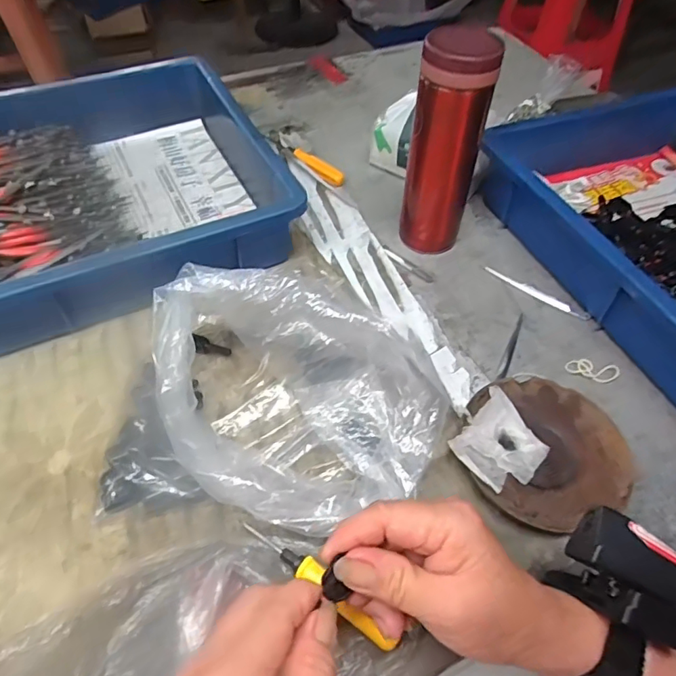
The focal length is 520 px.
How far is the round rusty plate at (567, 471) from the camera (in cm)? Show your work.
Edge pixels: (471, 476), (635, 476)
Physical size ~ 11.8 cm
Size in pixels = 635 - 471 = 164 px
Depth = focal length * physical size / size in pixels = 520 * 11.8 / 164 = 37.4 cm
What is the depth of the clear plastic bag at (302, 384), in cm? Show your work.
Edge pixels: (156, 400), (449, 400)
Physical size ~ 20.1 cm
Size in pixels = 449 - 156 = 293 px
Depth = focal length * physical size / size in pixels = 520 * 20.1 / 293 = 35.7 cm
